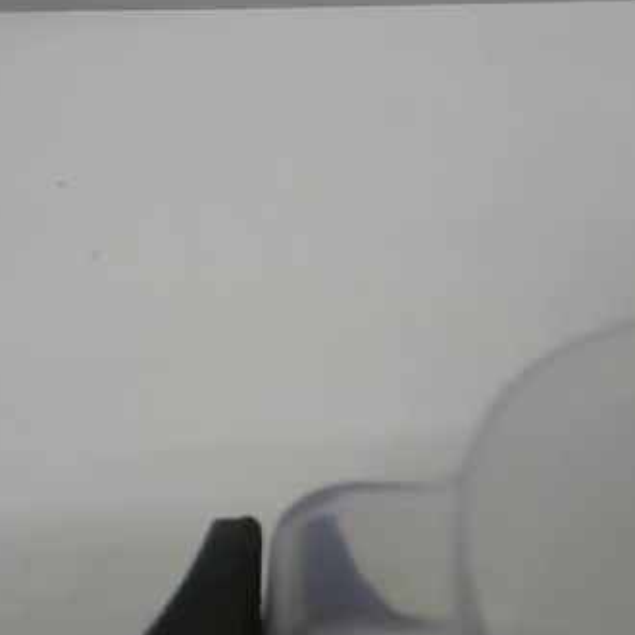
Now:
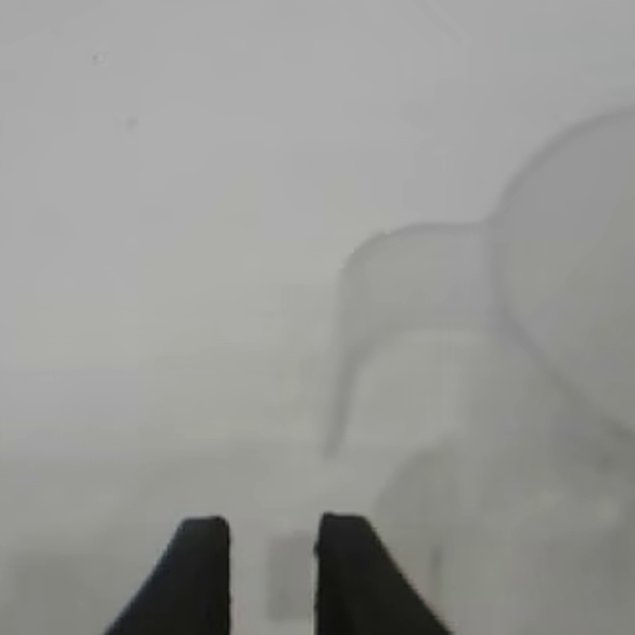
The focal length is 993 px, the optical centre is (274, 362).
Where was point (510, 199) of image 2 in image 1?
[490, 344]
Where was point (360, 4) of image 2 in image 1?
[336, 124]
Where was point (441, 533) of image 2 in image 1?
out of view
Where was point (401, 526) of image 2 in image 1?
out of view
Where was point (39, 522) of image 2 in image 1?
out of view
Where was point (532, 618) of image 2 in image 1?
out of view
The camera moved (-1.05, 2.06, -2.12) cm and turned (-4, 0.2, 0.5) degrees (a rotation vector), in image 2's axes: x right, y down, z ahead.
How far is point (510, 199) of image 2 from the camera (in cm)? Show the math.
Same point in image 1: (490, 344)
Lens distortion: small
Corrected for the turn = (490, 344) rotated by (4, -0.2, -0.5) degrees = (487, 273)
Shift in y = 273 - 199 = 74 px
Pixels from centre = 273 - 362 = -89 px
Depth = (focal length · move down - pixels from centre · move ahead) / shift = (993 · 2.06 - (-89) · (-2.12)) / 74 = (2045.58 - 188.68) / 74 = 1856.9 / 74 = 25.1 cm
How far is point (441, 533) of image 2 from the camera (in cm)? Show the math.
Same point in image 1: out of view, so can't triangulate
Depth by eye ≈ 18.3 cm
